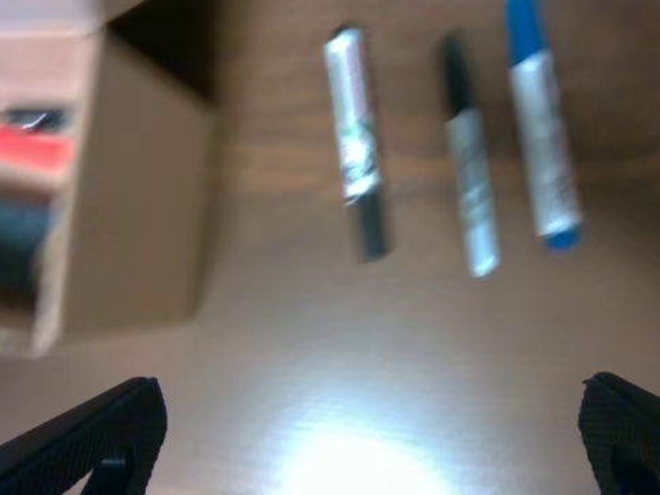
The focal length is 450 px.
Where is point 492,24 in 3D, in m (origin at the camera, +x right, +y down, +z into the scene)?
(0.093, -0.128, 0.247)

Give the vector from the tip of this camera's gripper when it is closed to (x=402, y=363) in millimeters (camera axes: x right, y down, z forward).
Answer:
(33, 30, 151)

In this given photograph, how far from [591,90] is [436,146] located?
0.289ft

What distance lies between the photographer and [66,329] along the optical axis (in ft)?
0.649

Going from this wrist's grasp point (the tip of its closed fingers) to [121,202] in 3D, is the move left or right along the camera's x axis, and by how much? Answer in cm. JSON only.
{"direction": "left", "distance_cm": 10.8}

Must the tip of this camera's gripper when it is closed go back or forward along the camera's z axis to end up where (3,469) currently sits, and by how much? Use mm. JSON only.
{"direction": "back", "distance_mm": 32}

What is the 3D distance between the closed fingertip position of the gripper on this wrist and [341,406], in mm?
168

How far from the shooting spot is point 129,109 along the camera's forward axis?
22.3 centimetres

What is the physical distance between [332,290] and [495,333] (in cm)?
9.4

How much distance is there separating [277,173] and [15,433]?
246mm

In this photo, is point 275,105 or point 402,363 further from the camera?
point 275,105

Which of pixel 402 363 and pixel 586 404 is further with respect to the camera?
pixel 402 363

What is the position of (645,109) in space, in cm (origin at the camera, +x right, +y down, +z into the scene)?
(16.7, -7.3, 22.1)

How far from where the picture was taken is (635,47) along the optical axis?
0.224 m

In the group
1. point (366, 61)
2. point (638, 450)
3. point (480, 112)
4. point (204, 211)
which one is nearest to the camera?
point (638, 450)

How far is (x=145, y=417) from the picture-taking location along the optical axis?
0.304ft

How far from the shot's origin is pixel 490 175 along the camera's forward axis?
9.47 inches

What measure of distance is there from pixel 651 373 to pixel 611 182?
0.100 meters

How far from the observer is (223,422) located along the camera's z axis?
27.2cm

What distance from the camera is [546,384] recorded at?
224 millimetres

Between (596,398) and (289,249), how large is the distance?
0.662 ft

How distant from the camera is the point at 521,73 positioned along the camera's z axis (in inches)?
8.97

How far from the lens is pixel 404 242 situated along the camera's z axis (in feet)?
0.823

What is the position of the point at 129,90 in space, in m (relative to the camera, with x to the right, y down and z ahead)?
(-0.096, -0.076, 0.222)

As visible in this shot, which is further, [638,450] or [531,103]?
[531,103]

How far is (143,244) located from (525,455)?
228 millimetres

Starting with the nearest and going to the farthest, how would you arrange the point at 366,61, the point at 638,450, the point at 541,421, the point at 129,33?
the point at 638,450 < the point at 541,421 < the point at 366,61 < the point at 129,33
